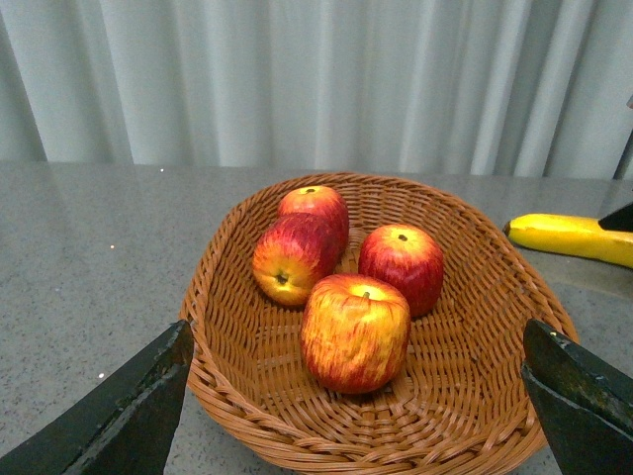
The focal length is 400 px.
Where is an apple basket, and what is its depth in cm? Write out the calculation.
Location: (456, 415)
Edge pixels: (181, 318), (574, 330)
Size in the image = sqrt((574 - 181)^2 + (330 - 318)^2) = 393 px
Actual size ≈ 23.2 cm
Distance from the camera = focal length * actual size / size in the image = 400 * 23.2 / 393 = 23.6 cm
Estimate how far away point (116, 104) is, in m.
0.646
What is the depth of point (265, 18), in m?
0.580
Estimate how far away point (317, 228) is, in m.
0.315
